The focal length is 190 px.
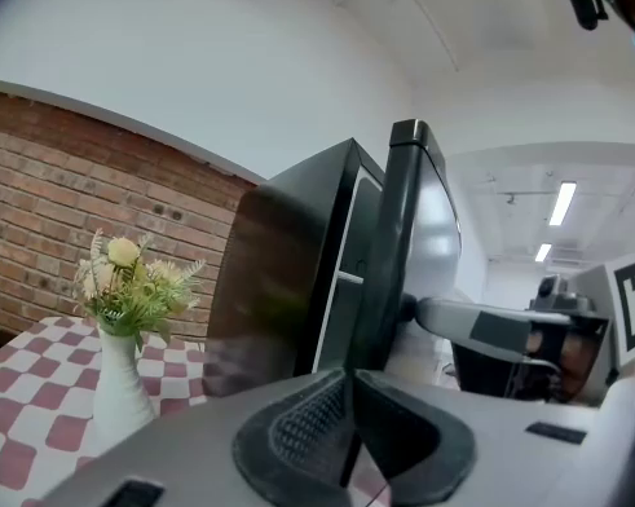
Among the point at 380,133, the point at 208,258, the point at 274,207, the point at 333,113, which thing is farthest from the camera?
the point at 380,133

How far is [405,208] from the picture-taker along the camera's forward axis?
0.373 ft

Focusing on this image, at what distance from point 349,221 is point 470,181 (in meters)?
3.236

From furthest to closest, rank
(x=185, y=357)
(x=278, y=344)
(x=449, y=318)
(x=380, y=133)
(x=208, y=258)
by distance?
(x=380, y=133) → (x=208, y=258) → (x=185, y=357) → (x=278, y=344) → (x=449, y=318)

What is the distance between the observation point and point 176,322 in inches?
26.56

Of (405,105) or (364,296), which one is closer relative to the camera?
(364,296)

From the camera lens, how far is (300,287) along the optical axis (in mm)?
188

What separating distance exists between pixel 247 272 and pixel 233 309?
0.238 feet

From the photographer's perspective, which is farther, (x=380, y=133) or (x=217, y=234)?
(x=380, y=133)

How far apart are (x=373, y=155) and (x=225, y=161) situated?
0.883 meters

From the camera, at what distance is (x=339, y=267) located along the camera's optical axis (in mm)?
188

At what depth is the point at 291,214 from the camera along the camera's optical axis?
24.5 centimetres

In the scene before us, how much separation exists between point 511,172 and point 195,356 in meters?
3.579

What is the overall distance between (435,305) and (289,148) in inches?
35.61

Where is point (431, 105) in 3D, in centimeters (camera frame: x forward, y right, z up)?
(134.5, 94.5, 135.3)

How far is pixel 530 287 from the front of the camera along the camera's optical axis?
3143 mm

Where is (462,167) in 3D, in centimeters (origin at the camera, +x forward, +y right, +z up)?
(117.0, 105.0, 67.7)

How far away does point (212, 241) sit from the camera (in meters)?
0.772

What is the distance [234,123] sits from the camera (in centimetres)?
68.6

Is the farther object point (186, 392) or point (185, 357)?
point (185, 357)

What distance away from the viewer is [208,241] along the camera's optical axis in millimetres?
763

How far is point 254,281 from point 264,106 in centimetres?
83.3

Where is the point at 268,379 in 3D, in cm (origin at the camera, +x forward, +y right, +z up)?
(19.0, -5.8, -13.7)
